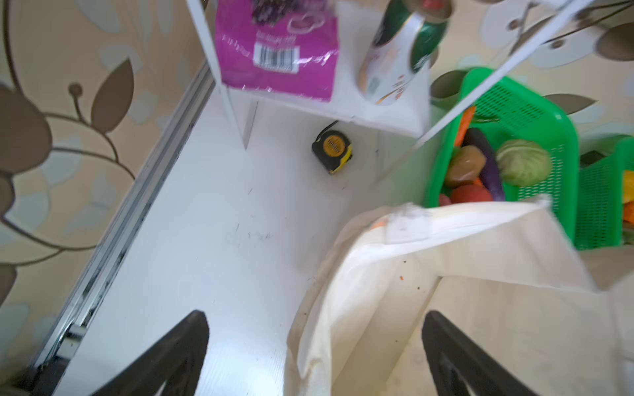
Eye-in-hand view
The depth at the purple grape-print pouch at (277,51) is 23.1 centimetres.
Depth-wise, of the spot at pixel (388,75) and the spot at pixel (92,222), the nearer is the spot at pixel (388,75).
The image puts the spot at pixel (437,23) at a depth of 20.8 centimetres.
